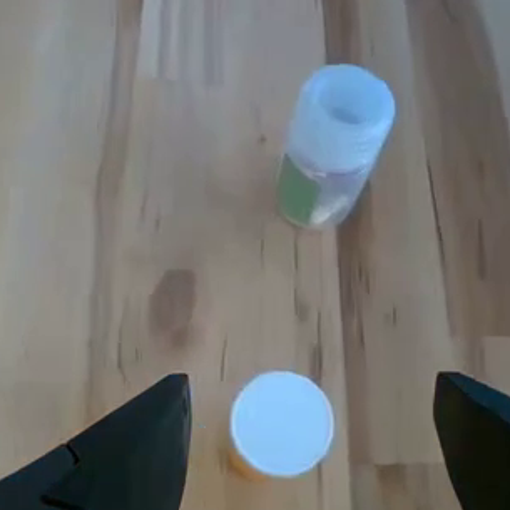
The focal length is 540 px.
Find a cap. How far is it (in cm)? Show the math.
Location: (283, 412)
Opposite edges: (282, 372), (282, 475)
Apparent size = 475 - 372 = 103 px
Real size: about 2.6 cm
Depth = focal length * real size / apparent size = 540 * 2.6 / 103 = 13.6 cm
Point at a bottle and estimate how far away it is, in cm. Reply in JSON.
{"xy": [346, 107], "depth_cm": 17.5}
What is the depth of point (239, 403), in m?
0.138
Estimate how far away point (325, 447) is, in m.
0.137
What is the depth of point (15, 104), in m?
0.231
